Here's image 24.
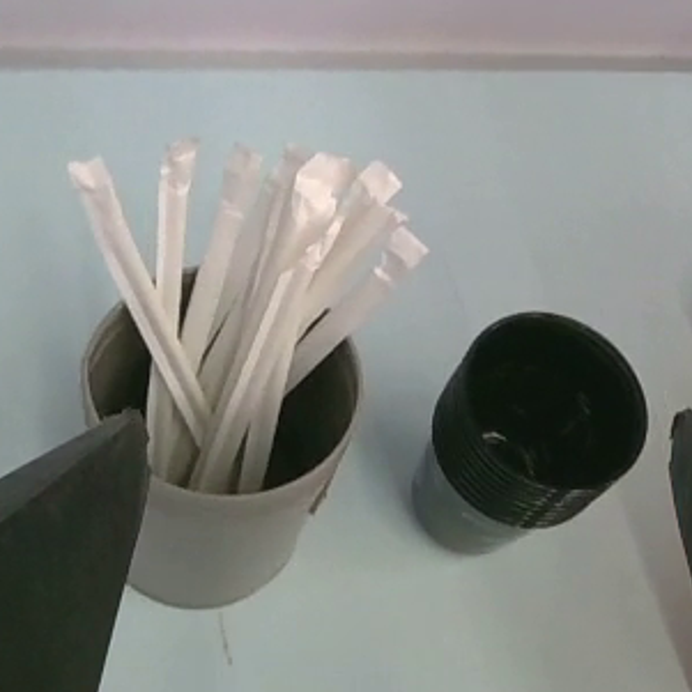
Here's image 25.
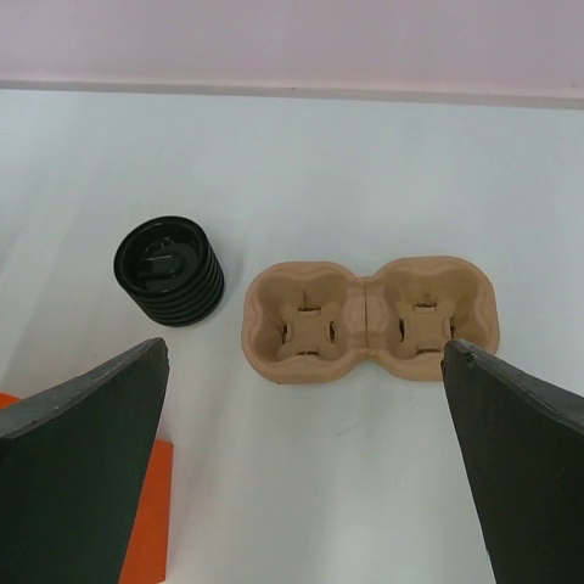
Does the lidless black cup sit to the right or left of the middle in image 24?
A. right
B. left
A

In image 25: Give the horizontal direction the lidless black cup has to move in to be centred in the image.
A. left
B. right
B

